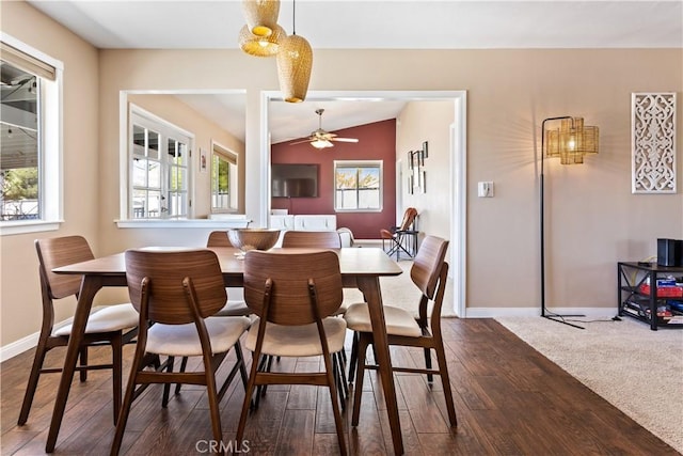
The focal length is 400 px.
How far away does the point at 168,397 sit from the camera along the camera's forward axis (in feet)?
6.70

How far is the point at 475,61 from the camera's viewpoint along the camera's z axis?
3643 mm

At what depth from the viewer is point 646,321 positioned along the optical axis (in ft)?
11.2

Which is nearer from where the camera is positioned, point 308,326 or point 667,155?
point 308,326

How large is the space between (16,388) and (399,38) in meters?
3.66

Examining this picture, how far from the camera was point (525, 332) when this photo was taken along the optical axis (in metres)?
3.24

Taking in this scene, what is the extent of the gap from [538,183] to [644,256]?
1.20 metres

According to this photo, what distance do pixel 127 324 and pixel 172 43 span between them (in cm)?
269

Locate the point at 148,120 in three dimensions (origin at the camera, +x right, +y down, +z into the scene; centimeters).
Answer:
(-223, -125, 457)

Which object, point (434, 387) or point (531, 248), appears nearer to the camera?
point (434, 387)

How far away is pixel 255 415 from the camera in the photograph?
1.96m

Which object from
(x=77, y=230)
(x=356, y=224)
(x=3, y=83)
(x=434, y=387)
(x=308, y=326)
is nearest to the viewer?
(x=308, y=326)

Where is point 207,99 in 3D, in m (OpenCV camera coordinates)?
(-1.86, -1.78, 5.50)

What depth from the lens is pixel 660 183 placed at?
143 inches

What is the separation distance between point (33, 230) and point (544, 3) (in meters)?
4.08

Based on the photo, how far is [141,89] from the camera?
365cm

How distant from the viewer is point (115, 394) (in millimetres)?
1834

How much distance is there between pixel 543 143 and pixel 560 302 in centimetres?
149

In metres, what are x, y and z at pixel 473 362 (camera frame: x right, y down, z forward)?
(0.88, 0.90, 2.63)

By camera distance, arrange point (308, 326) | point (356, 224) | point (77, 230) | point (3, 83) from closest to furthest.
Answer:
point (308, 326) → point (3, 83) → point (77, 230) → point (356, 224)

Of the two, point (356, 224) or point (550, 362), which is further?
point (356, 224)

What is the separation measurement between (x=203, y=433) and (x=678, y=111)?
15.1 feet

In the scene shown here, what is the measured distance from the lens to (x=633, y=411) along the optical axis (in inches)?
78.4
